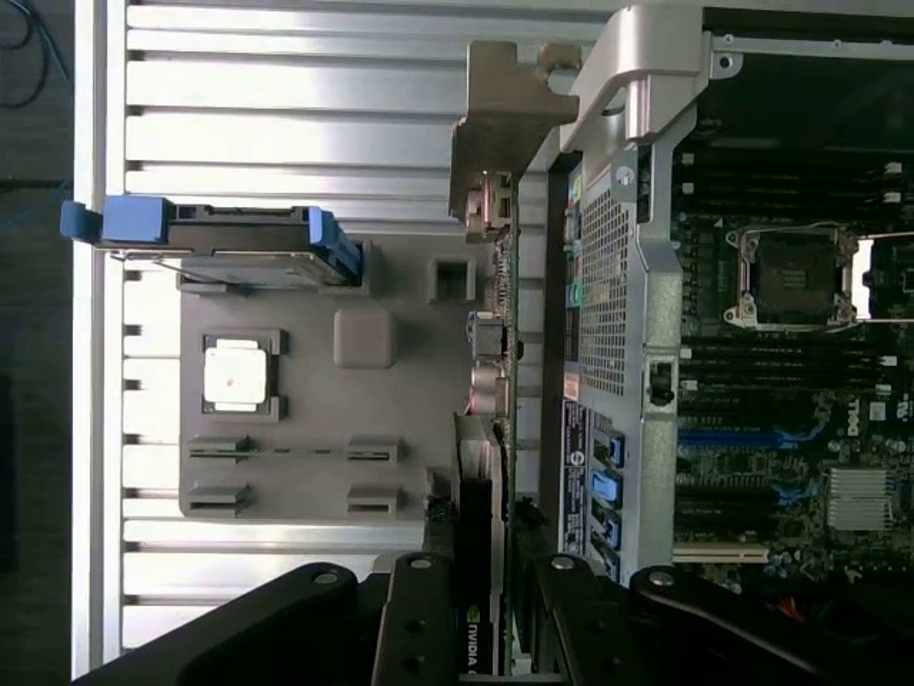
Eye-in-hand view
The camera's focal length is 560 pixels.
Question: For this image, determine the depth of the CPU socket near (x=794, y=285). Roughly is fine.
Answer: 40 centimeters

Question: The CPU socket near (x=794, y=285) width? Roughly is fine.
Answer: 8 centimeters

